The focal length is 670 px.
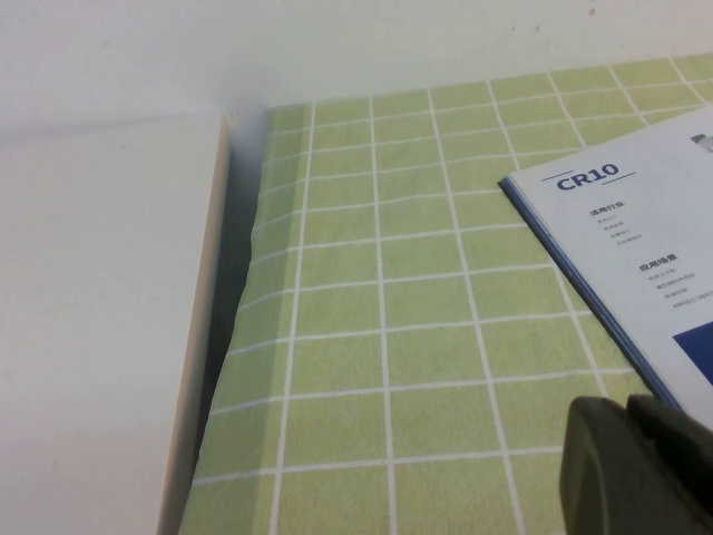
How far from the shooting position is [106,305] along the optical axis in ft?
1.364

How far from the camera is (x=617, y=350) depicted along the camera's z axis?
337mm

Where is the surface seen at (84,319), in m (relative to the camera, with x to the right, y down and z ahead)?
(-0.162, 0.026, 0.408)

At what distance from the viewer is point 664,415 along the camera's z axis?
0.101 metres

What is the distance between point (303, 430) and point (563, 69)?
0.427 m

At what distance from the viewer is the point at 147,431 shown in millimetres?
335

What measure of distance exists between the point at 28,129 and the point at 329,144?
28.0cm

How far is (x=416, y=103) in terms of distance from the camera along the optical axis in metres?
0.583

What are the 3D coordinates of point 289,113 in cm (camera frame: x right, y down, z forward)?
(-5.6, -14.5, 59.8)

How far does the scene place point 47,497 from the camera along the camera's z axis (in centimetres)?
31.1

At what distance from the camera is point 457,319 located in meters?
0.369

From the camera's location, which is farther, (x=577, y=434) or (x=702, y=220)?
(x=702, y=220)

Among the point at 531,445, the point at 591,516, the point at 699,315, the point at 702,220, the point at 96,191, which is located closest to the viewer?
the point at 591,516

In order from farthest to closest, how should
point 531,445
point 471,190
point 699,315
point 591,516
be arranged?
1. point 471,190
2. point 699,315
3. point 531,445
4. point 591,516

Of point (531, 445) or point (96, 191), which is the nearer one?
point (531, 445)

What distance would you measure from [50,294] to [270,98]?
10.54 inches

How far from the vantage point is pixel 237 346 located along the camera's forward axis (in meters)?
0.377

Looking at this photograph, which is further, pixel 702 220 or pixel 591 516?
pixel 702 220

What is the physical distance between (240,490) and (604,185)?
11.85 inches

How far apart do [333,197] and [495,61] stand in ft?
0.712

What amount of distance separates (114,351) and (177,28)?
299 mm

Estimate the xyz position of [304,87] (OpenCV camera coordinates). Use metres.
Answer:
(-0.042, -0.166, 0.595)

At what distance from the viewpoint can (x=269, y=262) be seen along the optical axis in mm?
434
